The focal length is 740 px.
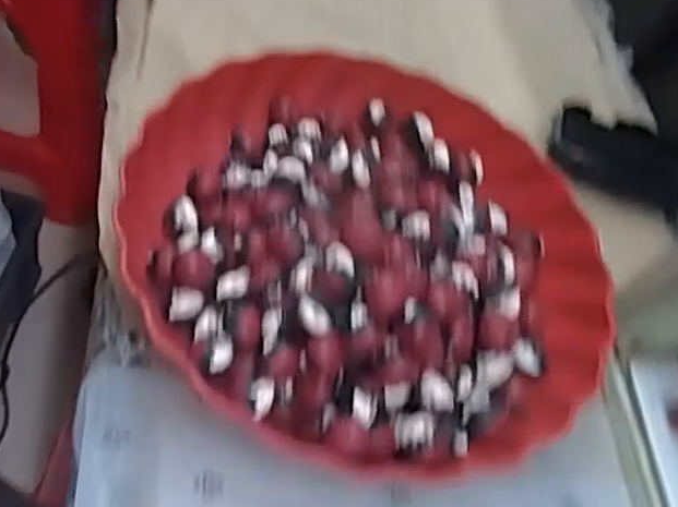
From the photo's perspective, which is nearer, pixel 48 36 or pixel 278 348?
pixel 278 348

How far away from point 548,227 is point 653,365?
85 mm

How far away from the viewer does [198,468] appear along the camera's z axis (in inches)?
12.53

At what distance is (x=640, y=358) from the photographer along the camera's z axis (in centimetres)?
40.8

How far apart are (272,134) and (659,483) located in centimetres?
25.6

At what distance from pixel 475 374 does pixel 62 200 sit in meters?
0.936

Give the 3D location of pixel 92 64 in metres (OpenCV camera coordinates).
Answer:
(-0.337, -0.258, 0.952)

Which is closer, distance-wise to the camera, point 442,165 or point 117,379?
point 117,379

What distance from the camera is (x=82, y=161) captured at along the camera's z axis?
1092 millimetres

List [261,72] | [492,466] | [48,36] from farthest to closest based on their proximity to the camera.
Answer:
[48,36], [261,72], [492,466]

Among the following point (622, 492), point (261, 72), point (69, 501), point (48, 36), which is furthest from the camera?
point (48, 36)

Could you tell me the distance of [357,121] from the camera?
1.499ft

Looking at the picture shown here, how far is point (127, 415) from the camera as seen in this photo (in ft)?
1.066

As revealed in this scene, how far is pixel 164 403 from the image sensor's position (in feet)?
1.086

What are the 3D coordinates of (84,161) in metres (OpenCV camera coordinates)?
(-0.396, -0.142, 1.092)

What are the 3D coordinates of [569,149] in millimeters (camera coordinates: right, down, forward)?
(139, -66, 484)

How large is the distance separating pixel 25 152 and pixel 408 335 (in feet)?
3.080

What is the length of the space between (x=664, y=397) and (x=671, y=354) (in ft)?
0.081

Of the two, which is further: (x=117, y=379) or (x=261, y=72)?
(x=261, y=72)

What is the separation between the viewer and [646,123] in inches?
19.95

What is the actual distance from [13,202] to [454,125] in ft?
2.410

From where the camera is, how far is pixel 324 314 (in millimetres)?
318

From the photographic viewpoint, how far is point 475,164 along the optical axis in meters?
0.444
